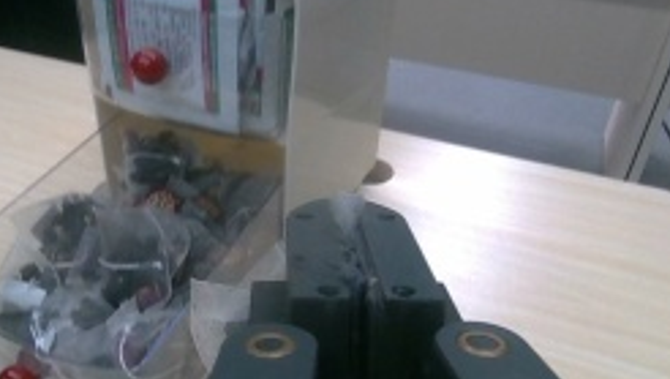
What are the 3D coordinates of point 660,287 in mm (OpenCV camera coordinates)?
(202, 62, 385)

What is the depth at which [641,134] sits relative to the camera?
150.5 centimetres

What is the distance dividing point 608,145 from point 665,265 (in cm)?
156.9

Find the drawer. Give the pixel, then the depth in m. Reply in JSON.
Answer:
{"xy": [83, 276], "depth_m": 0.290}

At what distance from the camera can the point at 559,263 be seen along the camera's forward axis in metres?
0.398

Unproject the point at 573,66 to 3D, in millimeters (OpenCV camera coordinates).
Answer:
(567, -293, 1478)

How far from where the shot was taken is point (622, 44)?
56.07 inches

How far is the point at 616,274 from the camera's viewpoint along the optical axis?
1.292 feet

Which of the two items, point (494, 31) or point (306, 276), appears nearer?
point (306, 276)

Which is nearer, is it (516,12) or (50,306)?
(50,306)

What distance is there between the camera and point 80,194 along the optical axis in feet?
1.006

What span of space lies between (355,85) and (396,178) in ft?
0.448

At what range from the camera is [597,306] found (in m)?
0.364

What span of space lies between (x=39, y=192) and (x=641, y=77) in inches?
57.58

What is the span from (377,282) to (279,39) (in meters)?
0.205

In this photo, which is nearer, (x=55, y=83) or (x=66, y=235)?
(x=66, y=235)

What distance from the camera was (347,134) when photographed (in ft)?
1.212

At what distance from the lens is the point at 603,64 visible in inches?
57.28
